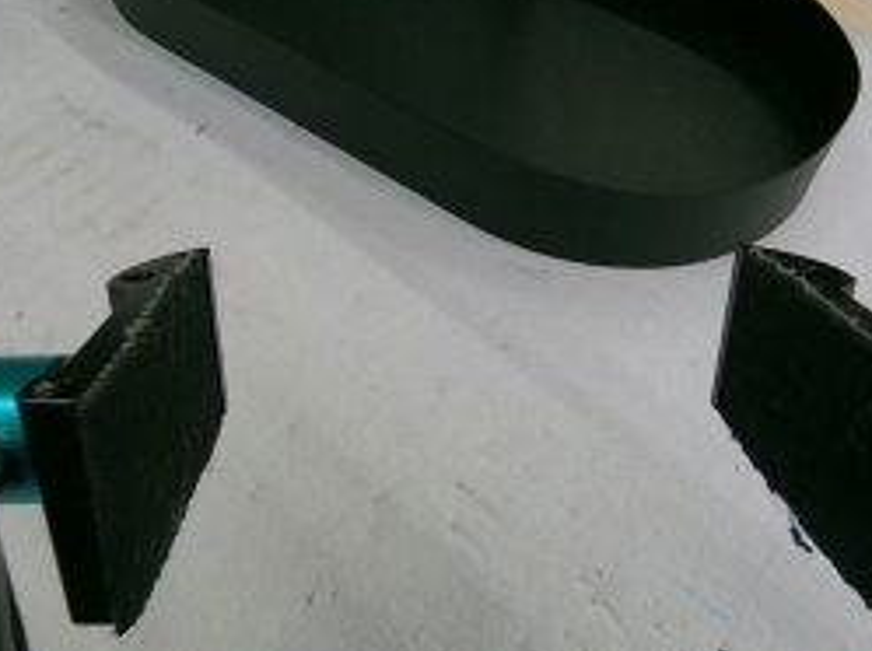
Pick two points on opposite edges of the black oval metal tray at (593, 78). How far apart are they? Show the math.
Real size ≈ 19.6 cm
Edge pixels: (246, 92), (856, 92)
Apparent size = 856 − 246 = 610 px
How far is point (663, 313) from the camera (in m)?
0.213
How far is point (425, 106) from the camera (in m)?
0.264
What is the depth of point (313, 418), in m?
0.188
